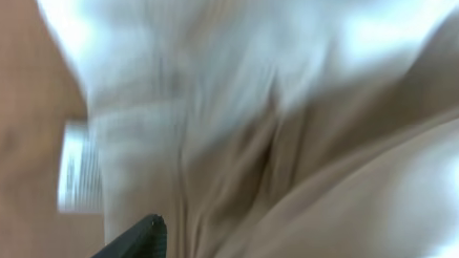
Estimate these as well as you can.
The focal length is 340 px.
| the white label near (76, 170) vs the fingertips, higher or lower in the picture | higher |
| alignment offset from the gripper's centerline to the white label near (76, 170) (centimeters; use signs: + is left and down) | (9.6, 3.7) |
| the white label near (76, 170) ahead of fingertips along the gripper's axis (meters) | 0.081 |
